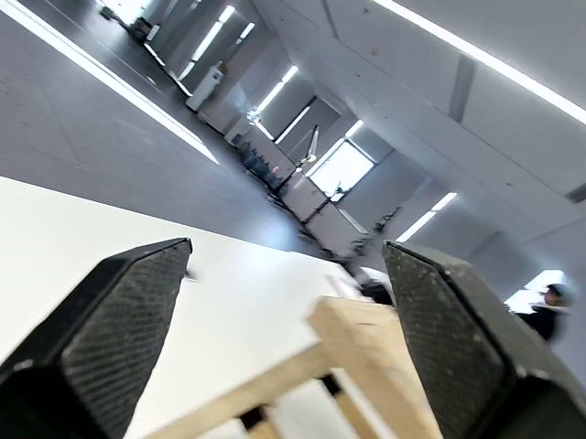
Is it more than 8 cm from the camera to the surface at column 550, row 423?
No
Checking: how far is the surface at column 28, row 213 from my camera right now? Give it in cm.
Around 34.9 cm.
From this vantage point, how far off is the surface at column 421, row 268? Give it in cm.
7.4 cm from the camera.
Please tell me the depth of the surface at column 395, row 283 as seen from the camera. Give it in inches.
3.6 in from the camera.
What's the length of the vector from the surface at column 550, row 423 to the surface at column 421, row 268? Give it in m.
Somewhere around 0.038 m.
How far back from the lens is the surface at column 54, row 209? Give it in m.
0.386 m, roughly.
